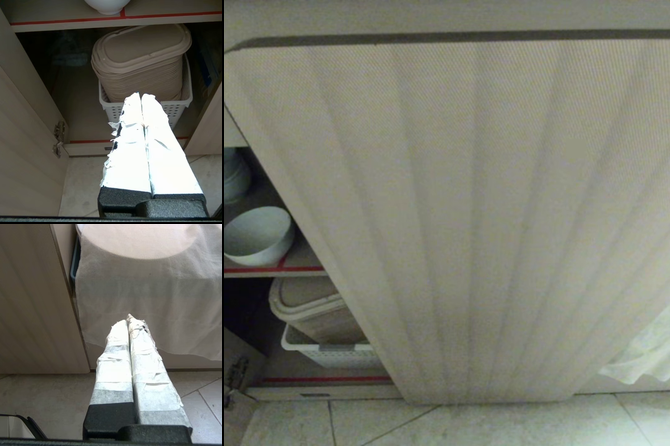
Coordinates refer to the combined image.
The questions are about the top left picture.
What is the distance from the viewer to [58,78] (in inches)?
35.34

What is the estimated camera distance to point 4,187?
372 mm

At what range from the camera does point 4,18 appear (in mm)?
387

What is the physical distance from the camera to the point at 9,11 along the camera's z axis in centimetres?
42.3

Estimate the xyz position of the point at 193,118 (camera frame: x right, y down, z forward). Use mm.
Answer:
(293, 26, 695)

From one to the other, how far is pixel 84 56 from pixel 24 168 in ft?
2.06

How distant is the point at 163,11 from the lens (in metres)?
0.39

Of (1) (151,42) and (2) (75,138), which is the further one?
(2) (75,138)

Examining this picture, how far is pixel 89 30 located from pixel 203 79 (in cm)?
56.6

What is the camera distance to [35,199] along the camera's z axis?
18.90 inches

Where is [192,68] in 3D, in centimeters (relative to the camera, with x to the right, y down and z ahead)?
(27.6, -14.5, 66.5)

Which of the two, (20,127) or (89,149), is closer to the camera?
(20,127)

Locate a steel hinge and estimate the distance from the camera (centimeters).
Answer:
(59,138), 61.3 centimeters

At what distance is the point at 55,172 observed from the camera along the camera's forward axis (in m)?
0.59

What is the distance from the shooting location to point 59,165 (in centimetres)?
62.1

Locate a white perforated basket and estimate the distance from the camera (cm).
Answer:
(178, 109), 55.7 cm

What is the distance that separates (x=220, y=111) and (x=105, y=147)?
36.9 cm

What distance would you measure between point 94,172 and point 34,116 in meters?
0.34
